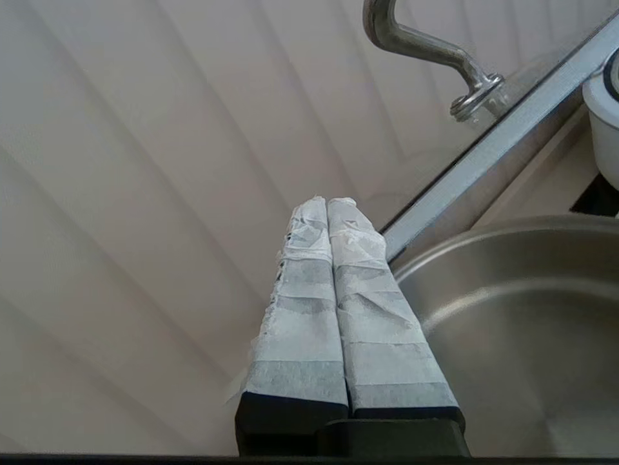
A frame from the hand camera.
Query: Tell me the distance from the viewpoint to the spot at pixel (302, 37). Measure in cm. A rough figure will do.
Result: 36 centimetres
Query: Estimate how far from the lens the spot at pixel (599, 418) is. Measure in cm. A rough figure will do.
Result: 35 centimetres
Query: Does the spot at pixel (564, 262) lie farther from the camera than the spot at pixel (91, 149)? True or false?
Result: true
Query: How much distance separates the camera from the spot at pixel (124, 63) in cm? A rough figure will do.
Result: 29 centimetres
